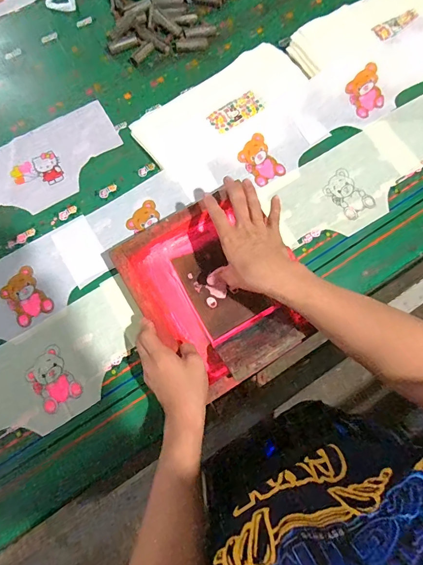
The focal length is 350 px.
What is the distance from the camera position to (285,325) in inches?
19.80

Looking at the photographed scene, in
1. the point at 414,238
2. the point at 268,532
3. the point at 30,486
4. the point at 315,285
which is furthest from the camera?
the point at 414,238

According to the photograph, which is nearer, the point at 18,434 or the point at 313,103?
the point at 18,434

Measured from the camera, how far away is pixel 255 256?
454 millimetres

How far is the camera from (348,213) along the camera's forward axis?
604 millimetres

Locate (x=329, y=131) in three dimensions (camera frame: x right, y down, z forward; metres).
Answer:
(0.214, -0.273, 0.631)

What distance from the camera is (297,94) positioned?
2.083ft

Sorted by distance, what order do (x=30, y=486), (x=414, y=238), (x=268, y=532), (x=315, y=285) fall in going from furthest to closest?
(x=414, y=238) → (x=30, y=486) → (x=315, y=285) → (x=268, y=532)

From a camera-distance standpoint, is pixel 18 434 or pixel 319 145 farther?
pixel 319 145

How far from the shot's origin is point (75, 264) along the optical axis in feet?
1.86

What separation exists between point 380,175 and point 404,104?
0.520 ft

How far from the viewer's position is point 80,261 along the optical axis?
56.9 cm

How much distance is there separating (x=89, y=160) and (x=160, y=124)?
14.3 centimetres

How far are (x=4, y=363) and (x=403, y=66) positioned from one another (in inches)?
33.51

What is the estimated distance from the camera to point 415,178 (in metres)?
0.62

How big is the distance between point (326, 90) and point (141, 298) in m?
0.50

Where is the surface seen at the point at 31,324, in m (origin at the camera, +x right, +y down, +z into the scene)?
(-0.280, 0.064, 0.550)

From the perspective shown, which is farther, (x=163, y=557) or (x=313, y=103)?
(x=313, y=103)

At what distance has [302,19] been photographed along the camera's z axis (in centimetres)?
68.9

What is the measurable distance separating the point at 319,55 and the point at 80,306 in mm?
609

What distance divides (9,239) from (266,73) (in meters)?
0.55

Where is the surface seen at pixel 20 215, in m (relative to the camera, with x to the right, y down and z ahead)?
(-0.322, -0.112, 0.584)

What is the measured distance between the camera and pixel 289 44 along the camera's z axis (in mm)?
644
